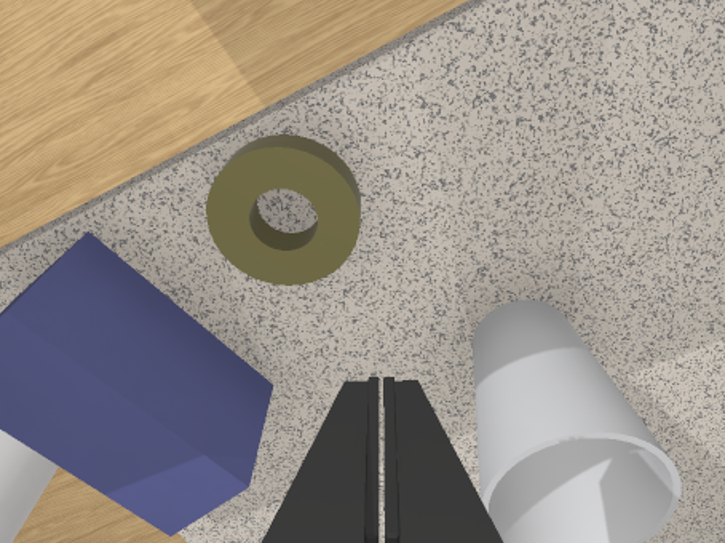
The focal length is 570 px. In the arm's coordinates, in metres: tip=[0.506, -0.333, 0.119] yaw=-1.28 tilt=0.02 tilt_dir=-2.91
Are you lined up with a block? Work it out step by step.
Block: pixel (117, 388)
Where the gripper would land: (380, 151)
Gap right in the picture ≈ -0.114 m
Gap up in the picture ≈ -0.084 m
Picture right, in the arm's axes = (cos(yaw), sin(yaw)) = (cos(-1.28), sin(-1.28)) = (0.287, -0.958)
Picture up, in the arm's axes = (-sin(yaw), cos(yaw)) = (0.958, 0.287)
Move = gap right × picture right + gap up × picture up = -0.114 × (0.287, -0.958) + (-0.084) × (0.958, 0.287) = (-0.113, 0.085) m
New position = tip + move = (0.506, -0.333) + (-0.113, 0.085) = (0.393, -0.248) m
Length of the move = √((-0.113)² + 0.085²) = 0.141 m
Lined up (within 0.02 m)? 0.141 ≥ 0.02, so no
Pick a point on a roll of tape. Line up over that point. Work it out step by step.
Roll of tape: pixel (273, 245)
Where the gripper would land: (380, 151)
Gap right in the picture ≈ -0.052 m
Gap up in the picture ≈ -0.042 m
Picture right, in the arm's axes = (cos(yaw), sin(yaw)) = (cos(-1.28), sin(-1.28)) = (0.287, -0.958)
Picture up, in the arm's axes = (-sin(yaw), cos(yaw)) = (0.958, 0.287)
Move = gap right × picture right + gap up × picture up = -0.052 × (0.287, -0.958) + (-0.042) × (0.958, 0.287) = (-0.055, 0.038) m
New position = tip + move = (0.506, -0.333) + (-0.055, 0.038) = (0.451, -0.295) m
Length of the move = √((-0.055)² + 0.038²) = 0.067 m
Lined up before the move (within 0.02 m)? 0.067 ≥ 0.02, so no
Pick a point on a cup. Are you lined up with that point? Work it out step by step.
Cup: pixel (567, 479)
Where the gripper would land: (380, 151)
Gap right in the picture ≈ 0.091 m
Gap up in the picture ≈ -0.143 m
Picture right, in the arm's axes = (cos(yaw), sin(yaw)) = (cos(-1.28), sin(-1.28)) = (0.287, -0.958)
Picture up, in the arm's axes = (-sin(yaw), cos(yaw)) = (0.958, 0.287)
Move = gap right × picture right + gap up × picture up = 0.091 × (0.287, -0.958) + (-0.143) × (0.958, 0.287) = (-0.111, -0.128) m
New position = tip + move = (0.506, -0.333) + (-0.111, -0.128) = (0.395, -0.461) m
Length of the move = √((-0.111)² + (-0.128)²) = 0.169 m
Lined up (within 0.02 m)? 0.169 ≥ 0.02, so no
